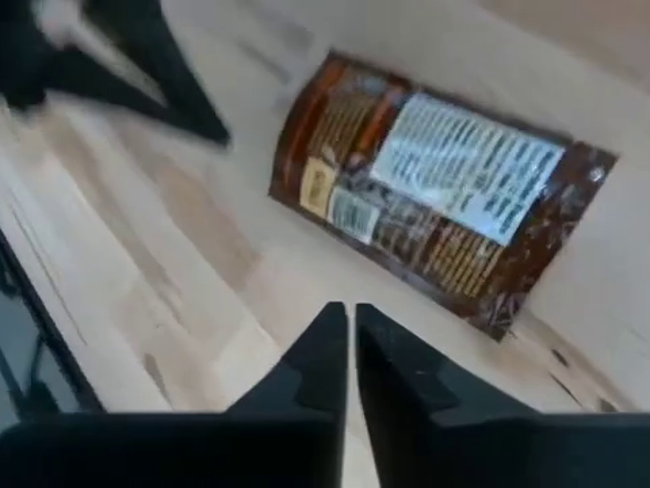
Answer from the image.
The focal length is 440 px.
(1) Say the depth of pixel (290, 25).
Solution: That's 9.0 in.
(2) Which object has the greater depth, pixel (448, 33) or pixel (595, 429)?
Solution: Farther: pixel (448, 33)
(3) What is the distance between the camera and pixel (551, 401)?
Solution: Approximately 6.6 in.
(4) Could you figure out which of pixel (584, 25) and pixel (248, 362) is farther away?
Solution: Pixel (248, 362) is the farther one.
